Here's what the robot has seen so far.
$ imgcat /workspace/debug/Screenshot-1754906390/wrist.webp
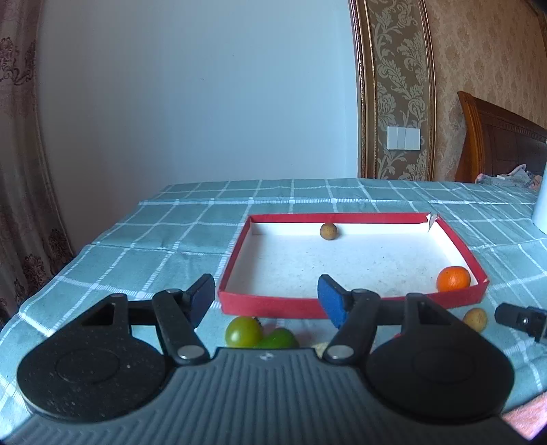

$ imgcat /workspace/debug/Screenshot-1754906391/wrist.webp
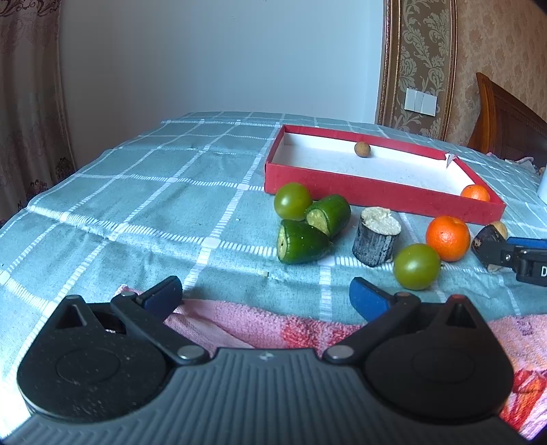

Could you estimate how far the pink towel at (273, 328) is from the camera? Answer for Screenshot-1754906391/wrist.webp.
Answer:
12.4 cm
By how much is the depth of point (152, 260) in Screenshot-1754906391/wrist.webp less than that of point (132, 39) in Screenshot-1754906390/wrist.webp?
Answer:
47.6 cm
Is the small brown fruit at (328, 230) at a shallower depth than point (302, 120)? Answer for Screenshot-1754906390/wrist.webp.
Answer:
yes
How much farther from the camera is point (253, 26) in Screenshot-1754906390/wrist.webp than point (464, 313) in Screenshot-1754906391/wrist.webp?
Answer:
63.1 cm
